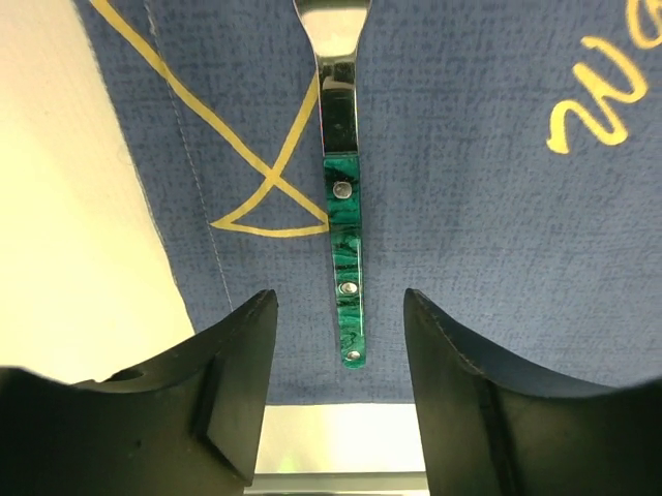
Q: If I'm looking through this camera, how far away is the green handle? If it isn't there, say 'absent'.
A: 15.7 centimetres
